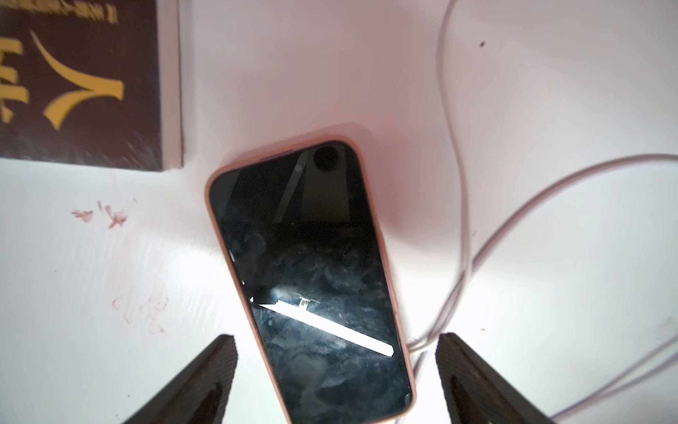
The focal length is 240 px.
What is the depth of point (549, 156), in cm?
12.4
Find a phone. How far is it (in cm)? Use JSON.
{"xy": [290, 206], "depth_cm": 11.2}
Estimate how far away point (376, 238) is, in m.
0.12
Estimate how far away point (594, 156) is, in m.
0.12
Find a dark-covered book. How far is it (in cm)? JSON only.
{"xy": [90, 108], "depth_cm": 9.6}
